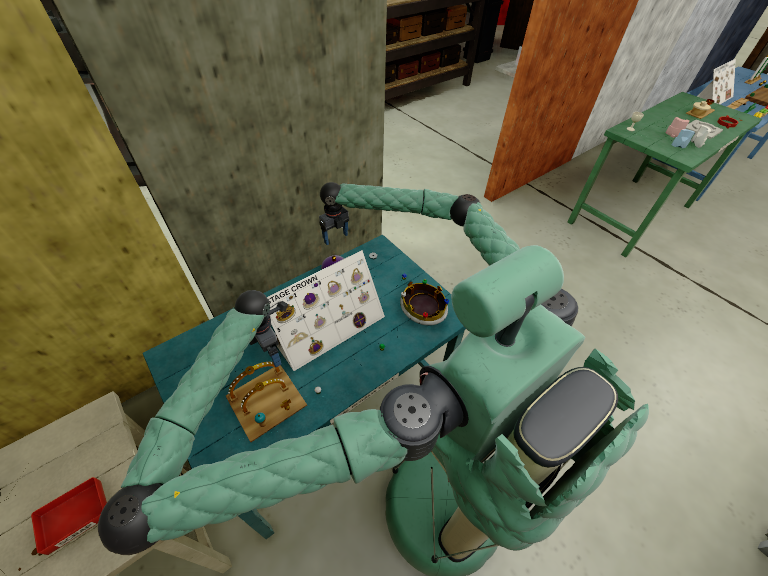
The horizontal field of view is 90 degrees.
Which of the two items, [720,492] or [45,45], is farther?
[720,492]

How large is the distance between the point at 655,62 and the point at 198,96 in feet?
14.568

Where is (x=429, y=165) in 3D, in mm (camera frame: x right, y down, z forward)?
(458, -1233, 3893)

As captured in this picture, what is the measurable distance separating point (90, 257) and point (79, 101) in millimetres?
620

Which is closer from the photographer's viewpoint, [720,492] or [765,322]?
[720,492]

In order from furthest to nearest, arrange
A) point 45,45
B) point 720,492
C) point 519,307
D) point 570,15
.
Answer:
point 570,15 > point 720,492 > point 45,45 > point 519,307

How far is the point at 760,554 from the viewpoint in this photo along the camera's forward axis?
69.83 inches

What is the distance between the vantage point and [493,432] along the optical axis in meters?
0.835

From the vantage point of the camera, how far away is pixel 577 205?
318.8cm

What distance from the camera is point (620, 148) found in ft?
13.788

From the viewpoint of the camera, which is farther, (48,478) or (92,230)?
(92,230)

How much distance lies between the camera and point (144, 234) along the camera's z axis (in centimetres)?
167.4

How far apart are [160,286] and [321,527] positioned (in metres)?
1.379

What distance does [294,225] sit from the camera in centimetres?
218.8

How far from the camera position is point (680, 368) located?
2410mm

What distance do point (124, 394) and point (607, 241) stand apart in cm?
358.1

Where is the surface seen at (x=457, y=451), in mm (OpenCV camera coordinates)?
(178, 395, 935)

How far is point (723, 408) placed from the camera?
224.1 cm

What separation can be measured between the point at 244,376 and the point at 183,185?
91.5 centimetres

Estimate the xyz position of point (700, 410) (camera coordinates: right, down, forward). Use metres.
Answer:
(1.824, 0.706, 2.230)

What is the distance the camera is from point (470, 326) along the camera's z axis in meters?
0.743

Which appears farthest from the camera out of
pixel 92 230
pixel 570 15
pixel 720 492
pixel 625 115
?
pixel 625 115

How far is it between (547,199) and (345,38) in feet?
8.229
